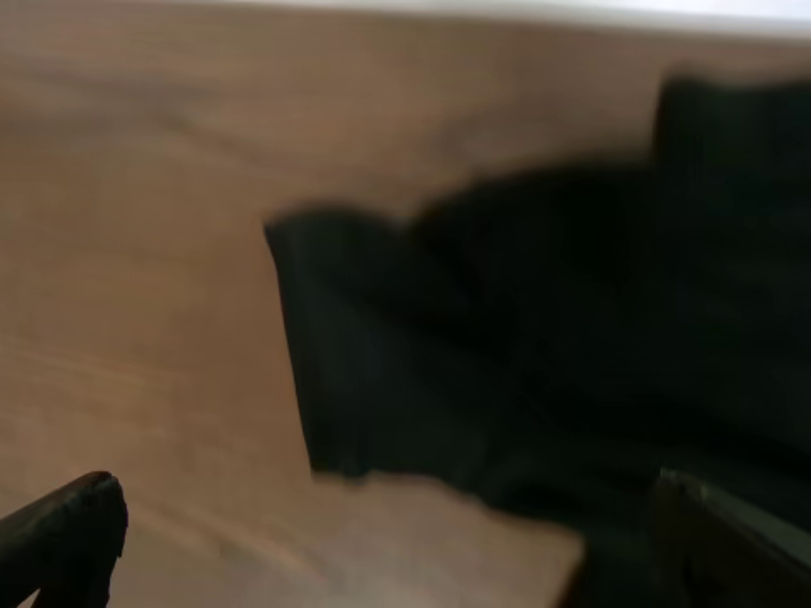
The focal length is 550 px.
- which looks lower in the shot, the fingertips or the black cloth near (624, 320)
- the fingertips
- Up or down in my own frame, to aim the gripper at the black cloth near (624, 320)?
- down
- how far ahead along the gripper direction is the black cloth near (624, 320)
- 0.180m
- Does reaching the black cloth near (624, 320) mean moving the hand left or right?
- right
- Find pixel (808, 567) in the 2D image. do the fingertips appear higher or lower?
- higher
